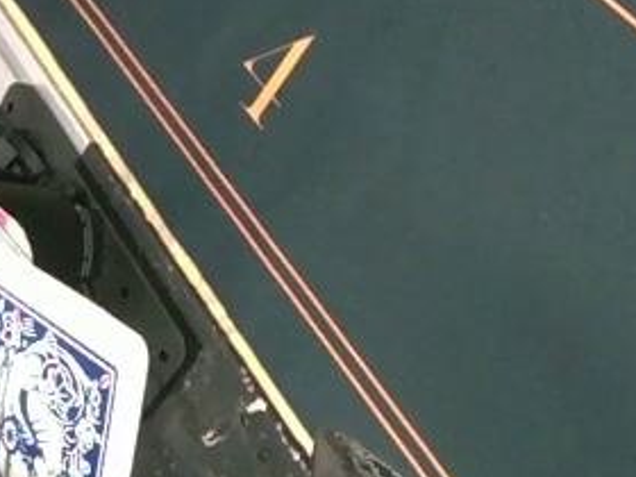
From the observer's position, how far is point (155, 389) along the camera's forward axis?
1.480ft

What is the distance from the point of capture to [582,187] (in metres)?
0.34

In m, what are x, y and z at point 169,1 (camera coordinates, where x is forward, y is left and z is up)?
(0.466, 0.071, 0.110)

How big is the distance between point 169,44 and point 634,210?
0.757 feet

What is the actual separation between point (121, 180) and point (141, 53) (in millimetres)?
62

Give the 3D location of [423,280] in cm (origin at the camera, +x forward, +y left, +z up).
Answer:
(37.4, -3.7, -1.6)

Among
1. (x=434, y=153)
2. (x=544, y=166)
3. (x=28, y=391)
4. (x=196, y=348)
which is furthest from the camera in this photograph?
(x=196, y=348)

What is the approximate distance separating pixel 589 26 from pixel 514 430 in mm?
134

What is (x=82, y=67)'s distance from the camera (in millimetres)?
506

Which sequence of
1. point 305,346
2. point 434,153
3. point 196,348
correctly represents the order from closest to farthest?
point 434,153, point 305,346, point 196,348

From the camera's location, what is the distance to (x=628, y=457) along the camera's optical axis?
12.73 inches

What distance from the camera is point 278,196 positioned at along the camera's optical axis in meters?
0.42

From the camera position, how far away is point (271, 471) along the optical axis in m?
0.41

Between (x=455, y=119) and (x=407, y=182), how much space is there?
0.094 ft

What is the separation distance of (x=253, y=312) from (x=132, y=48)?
0.493 feet

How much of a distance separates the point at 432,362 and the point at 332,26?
0.455 feet

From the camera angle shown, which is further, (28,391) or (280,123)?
(280,123)

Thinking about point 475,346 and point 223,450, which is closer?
point 475,346

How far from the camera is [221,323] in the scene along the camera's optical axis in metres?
0.44

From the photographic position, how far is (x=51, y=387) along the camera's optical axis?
0.416 ft

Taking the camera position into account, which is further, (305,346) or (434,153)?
(305,346)

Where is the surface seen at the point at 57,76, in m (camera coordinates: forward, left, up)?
(0.520, 0.139, 0.087)

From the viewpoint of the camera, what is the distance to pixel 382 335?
38.3 centimetres
